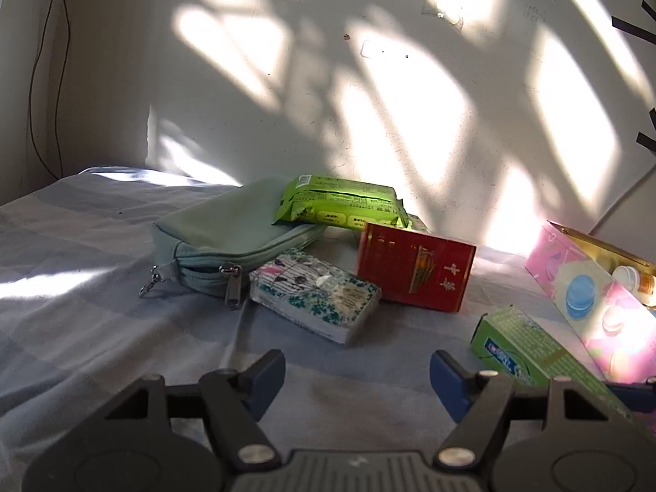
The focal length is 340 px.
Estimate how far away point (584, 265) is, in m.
0.297
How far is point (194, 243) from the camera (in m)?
0.213
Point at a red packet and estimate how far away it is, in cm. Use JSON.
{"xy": [418, 269], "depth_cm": 25.4}
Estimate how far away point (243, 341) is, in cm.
19.4
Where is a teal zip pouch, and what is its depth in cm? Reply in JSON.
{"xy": [208, 244], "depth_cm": 22.2}
